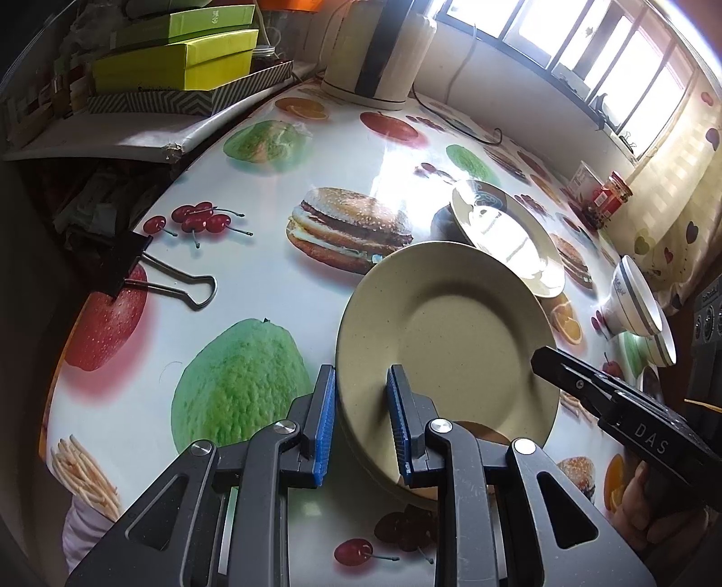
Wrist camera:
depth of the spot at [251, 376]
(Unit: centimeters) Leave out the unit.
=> 13.1
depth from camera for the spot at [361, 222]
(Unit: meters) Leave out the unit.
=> 0.206
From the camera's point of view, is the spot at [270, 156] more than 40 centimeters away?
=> No
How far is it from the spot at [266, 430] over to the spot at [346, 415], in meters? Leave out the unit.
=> 0.042
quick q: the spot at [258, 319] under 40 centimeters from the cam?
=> Yes
